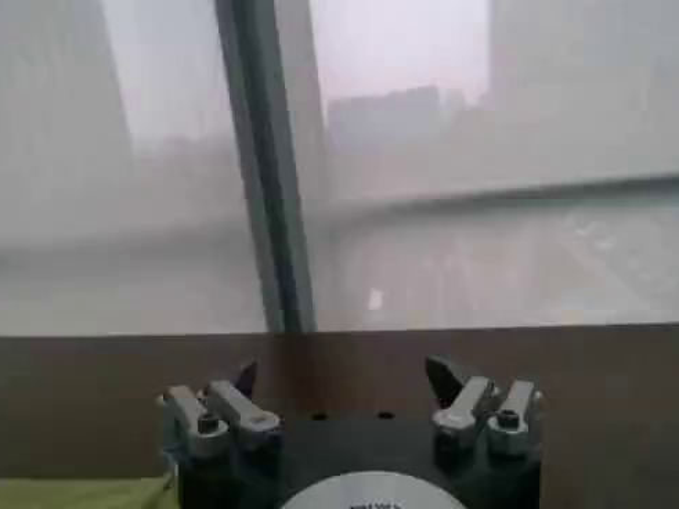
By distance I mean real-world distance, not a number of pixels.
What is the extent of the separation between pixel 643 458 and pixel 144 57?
853mm

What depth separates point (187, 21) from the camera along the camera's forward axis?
2.402 feet

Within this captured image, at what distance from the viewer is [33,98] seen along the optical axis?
0.800 meters

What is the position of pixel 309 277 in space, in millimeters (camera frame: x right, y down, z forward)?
(-56, 41, 818)

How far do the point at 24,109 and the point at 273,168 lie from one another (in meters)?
0.485

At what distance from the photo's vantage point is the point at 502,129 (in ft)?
2.298

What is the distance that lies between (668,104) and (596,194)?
14.6 cm

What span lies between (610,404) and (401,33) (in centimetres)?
56.2

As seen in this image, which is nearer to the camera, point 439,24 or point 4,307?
point 439,24

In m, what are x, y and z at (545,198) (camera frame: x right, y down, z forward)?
(0.321, -0.087, 0.717)

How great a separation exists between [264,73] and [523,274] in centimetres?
53.8

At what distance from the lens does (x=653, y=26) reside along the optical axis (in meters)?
0.615

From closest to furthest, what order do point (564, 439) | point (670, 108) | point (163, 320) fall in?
1. point (564, 439)
2. point (670, 108)
3. point (163, 320)

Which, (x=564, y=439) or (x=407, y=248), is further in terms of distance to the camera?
(x=407, y=248)

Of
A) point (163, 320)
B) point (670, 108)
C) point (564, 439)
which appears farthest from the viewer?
point (163, 320)

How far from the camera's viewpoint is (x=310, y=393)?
475 mm

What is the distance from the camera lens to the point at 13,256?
88.5 centimetres

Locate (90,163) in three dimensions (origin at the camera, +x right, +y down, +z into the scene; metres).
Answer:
(-0.464, -0.168, 0.818)

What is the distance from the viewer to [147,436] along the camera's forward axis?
46.2 centimetres

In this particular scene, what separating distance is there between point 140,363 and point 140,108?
444mm

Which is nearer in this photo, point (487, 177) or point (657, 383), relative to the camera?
point (657, 383)

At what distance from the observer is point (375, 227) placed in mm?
776

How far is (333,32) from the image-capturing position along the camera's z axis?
2.306 ft
